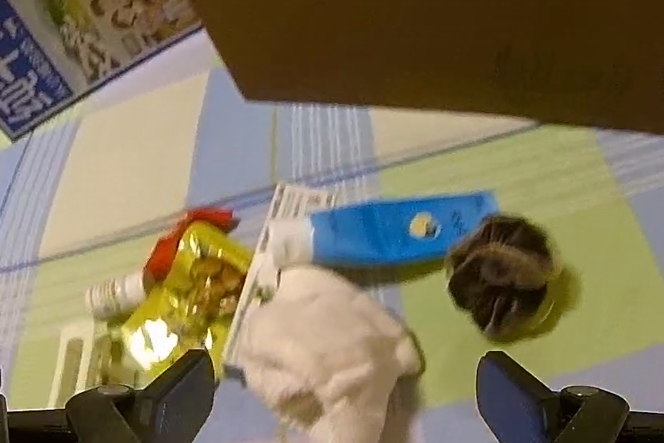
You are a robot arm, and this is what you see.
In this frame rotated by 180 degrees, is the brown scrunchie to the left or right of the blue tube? left
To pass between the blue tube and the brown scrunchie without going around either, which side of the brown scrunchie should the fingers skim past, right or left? left
